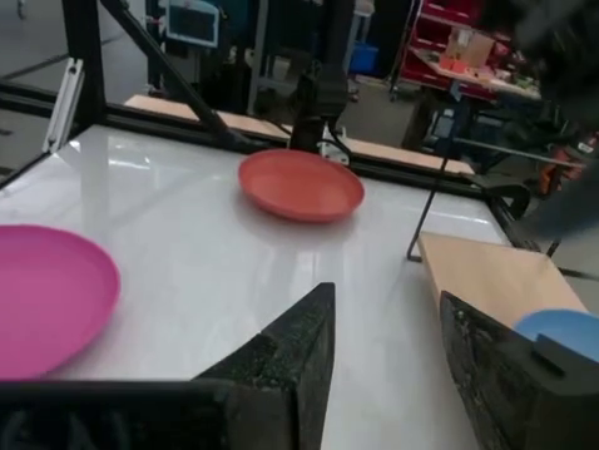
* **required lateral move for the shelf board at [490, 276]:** right
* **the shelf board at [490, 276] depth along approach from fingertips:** 34 centimeters
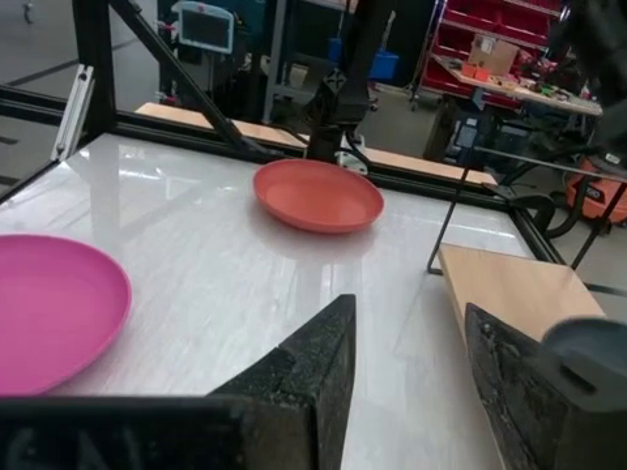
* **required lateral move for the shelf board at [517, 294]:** right
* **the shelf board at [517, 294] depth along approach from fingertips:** 34 centimeters
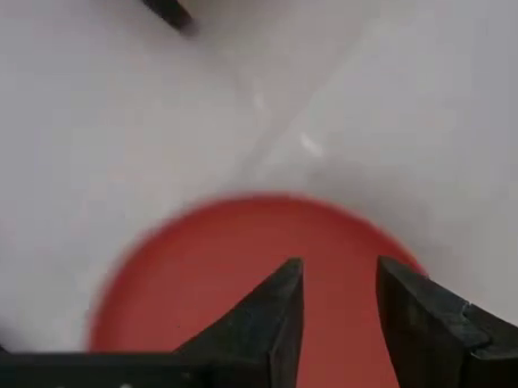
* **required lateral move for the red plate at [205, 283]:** left
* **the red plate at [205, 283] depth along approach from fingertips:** 10 centimeters
